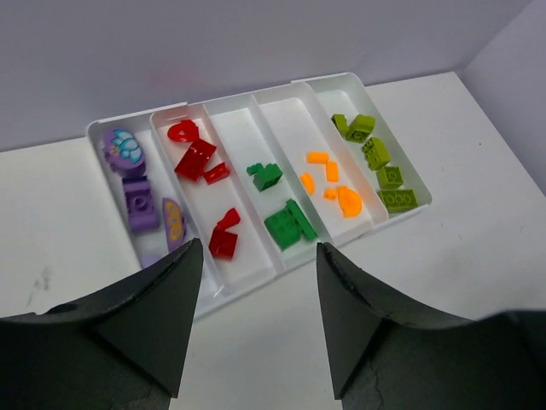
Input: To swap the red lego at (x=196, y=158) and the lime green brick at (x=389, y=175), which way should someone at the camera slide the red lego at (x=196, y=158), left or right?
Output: right
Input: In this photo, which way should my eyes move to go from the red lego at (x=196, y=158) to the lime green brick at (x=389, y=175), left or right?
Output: right
